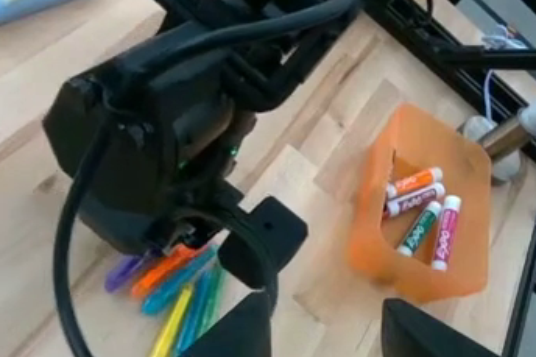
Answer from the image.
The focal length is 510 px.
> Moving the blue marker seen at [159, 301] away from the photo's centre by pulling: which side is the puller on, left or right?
left
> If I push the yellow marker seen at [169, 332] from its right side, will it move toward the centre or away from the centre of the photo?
away from the centre
